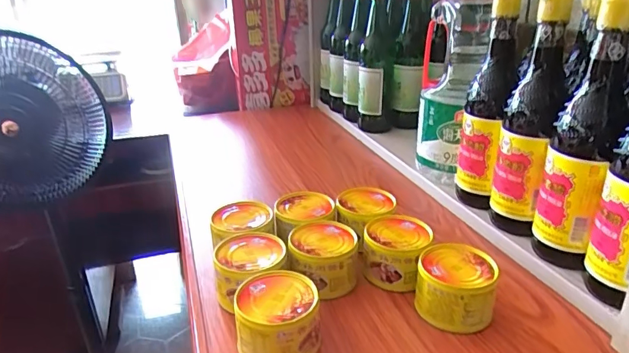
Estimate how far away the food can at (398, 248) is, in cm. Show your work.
Edge pixels: (398, 214), (398, 292)
Actual span: about 8.5 cm
Span in the image = 292 - 214 = 78 px
Focal length: about 450 px
Depth = focal length * actual span / span in the image = 450 * 8.5 / 78 = 49.0 cm
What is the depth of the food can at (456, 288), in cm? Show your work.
Edge pixels: (457, 243), (458, 333)
Actual span: about 8.5 cm
Span in the image = sqrt((458 - 457)^2 + (333 - 243)^2) = 90 px
Depth = focal length * actual span / span in the image = 450 * 8.5 / 90 = 42.5 cm
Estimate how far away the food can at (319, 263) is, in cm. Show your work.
Edge pixels: (322, 220), (322, 299)
Actual span: about 8.3 cm
Span in the image = 299 - 220 = 79 px
Depth = focal length * actual span / span in the image = 450 * 8.3 / 79 = 47.3 cm
